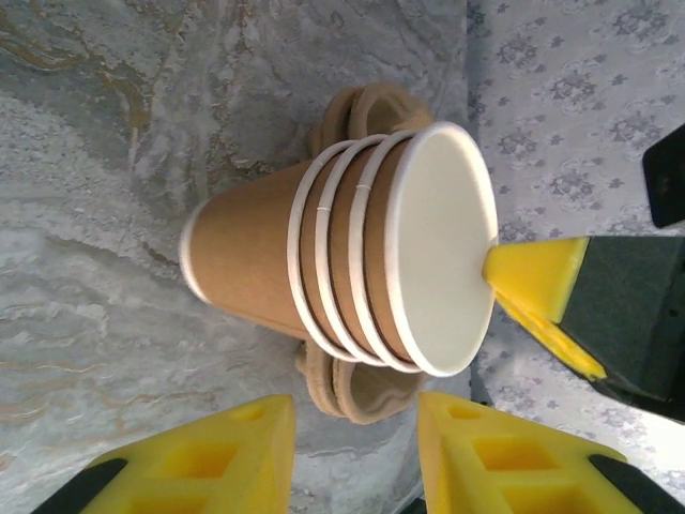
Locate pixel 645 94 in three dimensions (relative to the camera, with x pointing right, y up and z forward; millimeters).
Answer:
(329, 179, 458)

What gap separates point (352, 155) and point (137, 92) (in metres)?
0.133

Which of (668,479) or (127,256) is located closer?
(127,256)

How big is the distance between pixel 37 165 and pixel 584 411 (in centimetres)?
61.7

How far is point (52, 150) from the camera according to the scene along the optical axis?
0.179 m

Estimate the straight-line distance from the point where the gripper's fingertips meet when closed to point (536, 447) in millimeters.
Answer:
39

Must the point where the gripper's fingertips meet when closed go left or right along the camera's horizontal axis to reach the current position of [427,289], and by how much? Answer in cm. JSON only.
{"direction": "right", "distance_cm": 2.7}

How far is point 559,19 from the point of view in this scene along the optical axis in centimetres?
50.0

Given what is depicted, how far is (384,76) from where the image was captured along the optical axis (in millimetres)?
363

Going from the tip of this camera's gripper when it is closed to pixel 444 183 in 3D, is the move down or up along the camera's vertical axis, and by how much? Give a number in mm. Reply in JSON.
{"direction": "up", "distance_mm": 62}

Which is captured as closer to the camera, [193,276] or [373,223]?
[373,223]

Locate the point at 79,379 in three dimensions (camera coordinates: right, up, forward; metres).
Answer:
(-0.123, -0.056, 0.191)

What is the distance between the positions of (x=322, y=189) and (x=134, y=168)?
0.122 m

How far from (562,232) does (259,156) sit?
1.389 feet

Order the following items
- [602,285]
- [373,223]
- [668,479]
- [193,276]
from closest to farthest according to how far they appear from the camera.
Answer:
1. [373,223]
2. [602,285]
3. [193,276]
4. [668,479]

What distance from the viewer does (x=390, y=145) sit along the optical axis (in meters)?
0.133

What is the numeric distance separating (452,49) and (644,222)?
29.3cm

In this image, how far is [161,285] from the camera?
0.718ft

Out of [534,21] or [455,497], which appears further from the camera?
[534,21]

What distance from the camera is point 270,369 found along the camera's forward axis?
0.279 m

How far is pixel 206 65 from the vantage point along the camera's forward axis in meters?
0.232

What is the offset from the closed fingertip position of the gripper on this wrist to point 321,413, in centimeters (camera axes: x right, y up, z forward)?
(-2.1, -8.5, 22.8)

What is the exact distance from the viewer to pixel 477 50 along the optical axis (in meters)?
0.565

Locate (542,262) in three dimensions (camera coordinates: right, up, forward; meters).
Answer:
(0.076, -0.002, 0.163)

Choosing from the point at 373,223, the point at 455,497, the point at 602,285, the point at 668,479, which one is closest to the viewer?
the point at 455,497

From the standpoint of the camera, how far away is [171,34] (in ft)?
0.710

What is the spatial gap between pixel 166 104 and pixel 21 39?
0.202 ft
